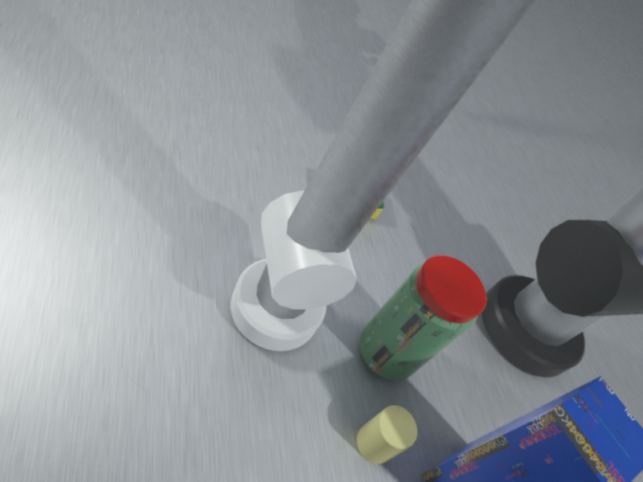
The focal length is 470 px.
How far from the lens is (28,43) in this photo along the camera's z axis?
26.05 inches

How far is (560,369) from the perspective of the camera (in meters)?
0.58

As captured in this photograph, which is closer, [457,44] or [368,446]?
[457,44]

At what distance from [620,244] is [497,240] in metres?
0.28

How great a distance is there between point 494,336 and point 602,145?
0.76 m

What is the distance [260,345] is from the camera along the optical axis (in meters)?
0.49

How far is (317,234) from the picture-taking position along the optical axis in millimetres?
387

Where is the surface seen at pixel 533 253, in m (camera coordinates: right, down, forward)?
(0.344, 0.020, 0.759)

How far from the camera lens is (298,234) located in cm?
39.9

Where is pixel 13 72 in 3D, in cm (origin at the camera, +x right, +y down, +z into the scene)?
(-40.7, -22.2, 61.8)

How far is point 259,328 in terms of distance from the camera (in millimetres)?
473

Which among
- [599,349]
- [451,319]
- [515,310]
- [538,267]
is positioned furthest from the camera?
[599,349]

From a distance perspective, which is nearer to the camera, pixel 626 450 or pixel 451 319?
pixel 626 450

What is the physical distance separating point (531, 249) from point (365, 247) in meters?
0.31

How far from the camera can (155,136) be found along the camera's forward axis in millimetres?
634

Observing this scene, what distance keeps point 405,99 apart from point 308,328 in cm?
27.7

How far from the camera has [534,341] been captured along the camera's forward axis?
0.59m
